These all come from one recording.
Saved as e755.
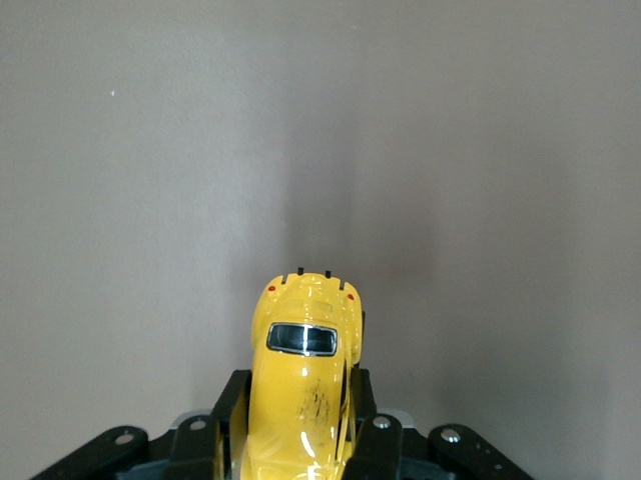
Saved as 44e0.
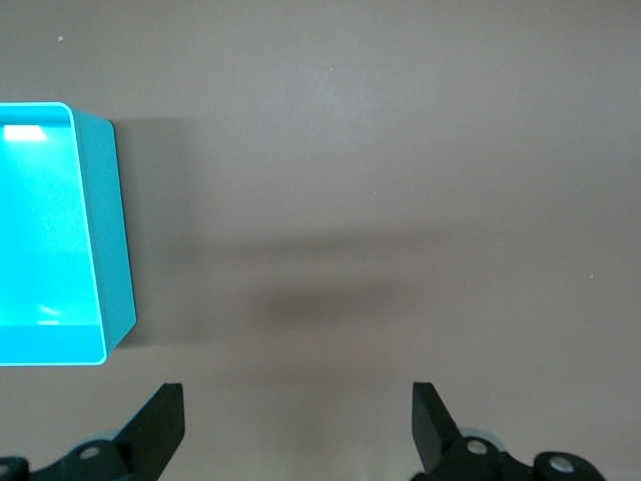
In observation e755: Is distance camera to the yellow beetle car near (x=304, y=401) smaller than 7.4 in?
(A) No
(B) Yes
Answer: (B) Yes
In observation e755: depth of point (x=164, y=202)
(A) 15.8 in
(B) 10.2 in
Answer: (B) 10.2 in
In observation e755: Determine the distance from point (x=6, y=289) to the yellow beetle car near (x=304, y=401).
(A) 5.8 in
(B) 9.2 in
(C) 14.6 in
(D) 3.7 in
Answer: (B) 9.2 in
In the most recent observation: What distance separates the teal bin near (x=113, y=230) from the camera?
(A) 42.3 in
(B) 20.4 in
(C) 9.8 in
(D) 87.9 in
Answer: (B) 20.4 in
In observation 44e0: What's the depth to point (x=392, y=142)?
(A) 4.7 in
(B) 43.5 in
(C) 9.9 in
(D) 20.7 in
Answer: (D) 20.7 in
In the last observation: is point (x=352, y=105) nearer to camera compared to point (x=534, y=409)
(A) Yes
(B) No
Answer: (A) Yes
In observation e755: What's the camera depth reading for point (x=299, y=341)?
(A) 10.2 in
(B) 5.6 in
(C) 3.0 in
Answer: (B) 5.6 in
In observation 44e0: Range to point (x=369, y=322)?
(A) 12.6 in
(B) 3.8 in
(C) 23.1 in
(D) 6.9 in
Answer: (C) 23.1 in
